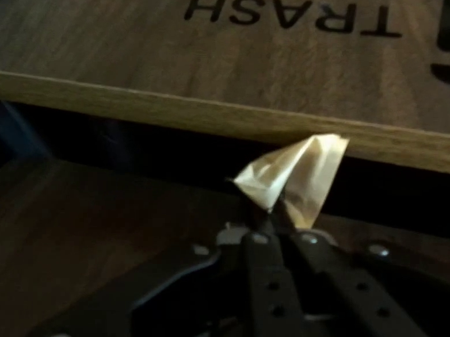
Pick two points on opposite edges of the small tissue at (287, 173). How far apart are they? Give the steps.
Physical size ~ 2.8 cm
Edges: (267, 211), (307, 138)
Apparent size = sqrt((307 - 267)**2 + (211 - 138)**2) = 83 px
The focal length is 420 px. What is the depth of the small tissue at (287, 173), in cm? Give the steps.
Depth = focal length * physical size / apparent size = 420 * 2.8 / 83 = 14.2 cm
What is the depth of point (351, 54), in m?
0.151
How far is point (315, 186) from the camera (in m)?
0.146
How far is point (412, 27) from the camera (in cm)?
15.3
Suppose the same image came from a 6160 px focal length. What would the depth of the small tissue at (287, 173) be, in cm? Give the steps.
Depth = focal length * physical size / apparent size = 6160 * 2.8 / 83 = 207.8 cm
